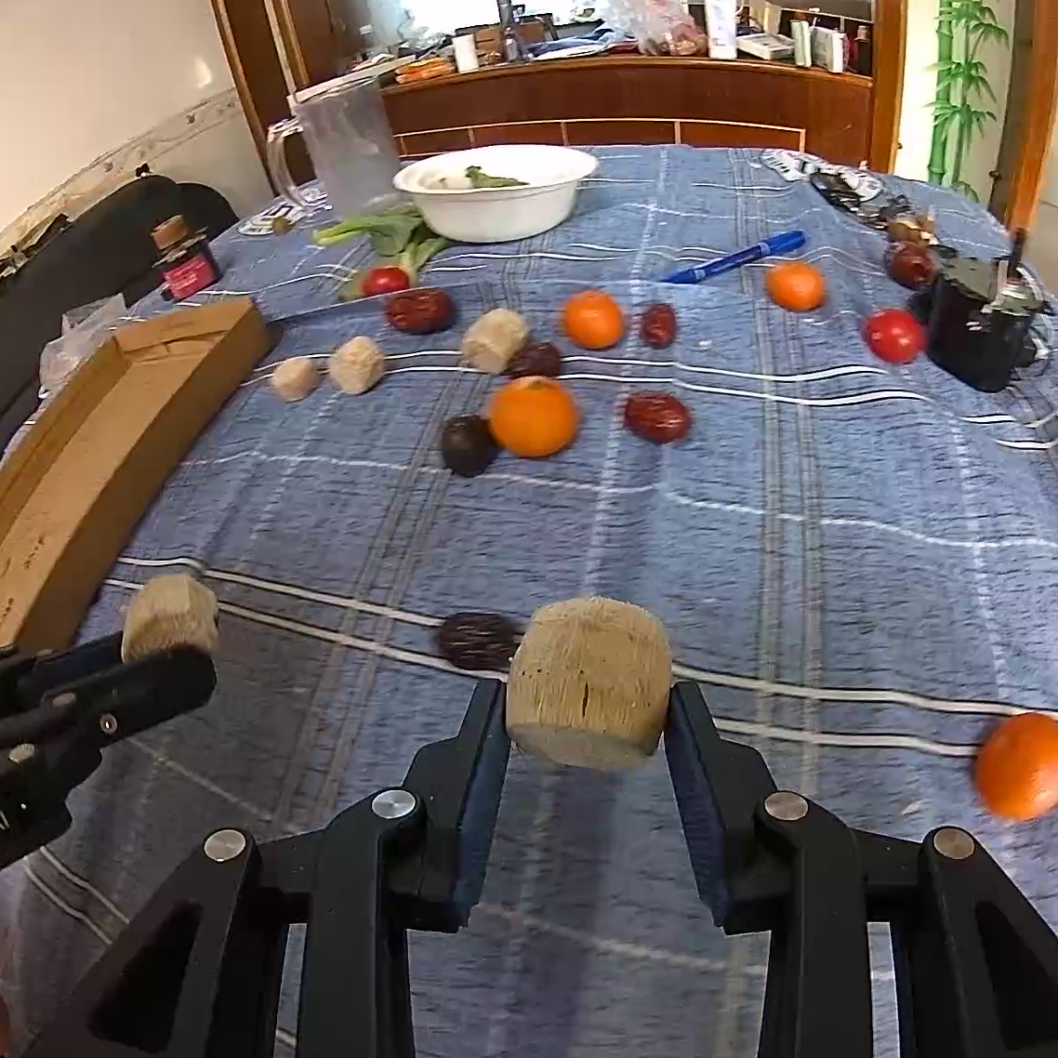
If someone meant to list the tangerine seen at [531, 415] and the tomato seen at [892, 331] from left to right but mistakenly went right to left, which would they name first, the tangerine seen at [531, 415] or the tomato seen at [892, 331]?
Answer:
the tomato
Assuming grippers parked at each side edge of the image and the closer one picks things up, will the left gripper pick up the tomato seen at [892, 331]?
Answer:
no
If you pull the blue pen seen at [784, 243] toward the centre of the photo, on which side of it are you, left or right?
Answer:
left
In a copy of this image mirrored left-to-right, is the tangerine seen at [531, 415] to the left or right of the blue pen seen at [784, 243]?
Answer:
right
